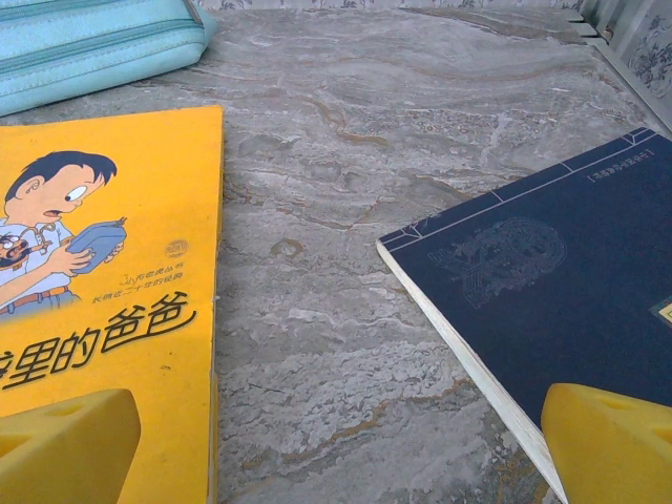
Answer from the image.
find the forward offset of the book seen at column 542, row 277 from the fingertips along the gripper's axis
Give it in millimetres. Approximately 84 millimetres
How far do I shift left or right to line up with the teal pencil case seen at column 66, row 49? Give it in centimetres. 16.1 centimetres left
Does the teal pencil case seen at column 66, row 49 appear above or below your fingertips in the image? Above
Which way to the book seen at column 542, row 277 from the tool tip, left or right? Right
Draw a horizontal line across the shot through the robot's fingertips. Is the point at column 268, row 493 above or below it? Below
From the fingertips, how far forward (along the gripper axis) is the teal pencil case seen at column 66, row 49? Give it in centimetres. Approximately 19.7 centimetres
